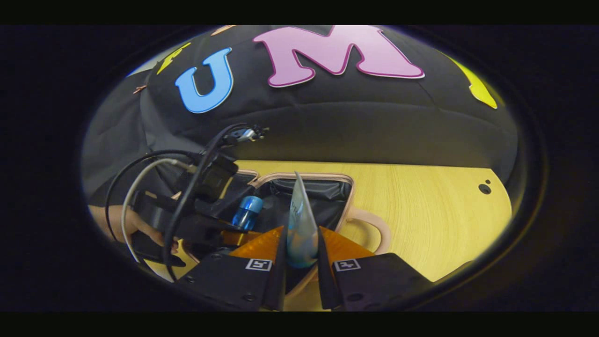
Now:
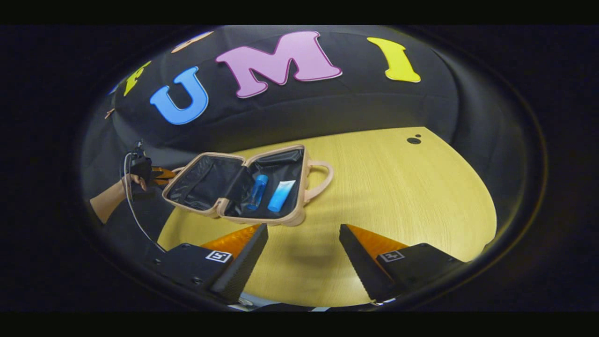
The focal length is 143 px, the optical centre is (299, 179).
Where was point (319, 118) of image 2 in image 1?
[378, 137]
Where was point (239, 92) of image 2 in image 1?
[273, 79]
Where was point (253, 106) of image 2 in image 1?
[289, 102]
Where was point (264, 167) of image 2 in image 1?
[280, 193]
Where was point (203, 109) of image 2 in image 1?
[224, 97]
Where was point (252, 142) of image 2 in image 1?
[279, 152]
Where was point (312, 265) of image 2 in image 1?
out of view
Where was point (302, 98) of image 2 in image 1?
[360, 101]
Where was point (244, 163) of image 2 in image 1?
[254, 180]
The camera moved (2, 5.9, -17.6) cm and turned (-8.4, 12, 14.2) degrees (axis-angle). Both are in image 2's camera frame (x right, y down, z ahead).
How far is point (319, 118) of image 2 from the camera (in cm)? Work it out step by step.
Match in image 1: (378, 137)
Lens distortion: too large to triangulate
Estimated depth ≈ 49.0 cm
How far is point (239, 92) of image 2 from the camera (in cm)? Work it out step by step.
Match in image 1: (273, 79)
Lens distortion: too large to triangulate
Estimated depth ≈ 37.1 cm
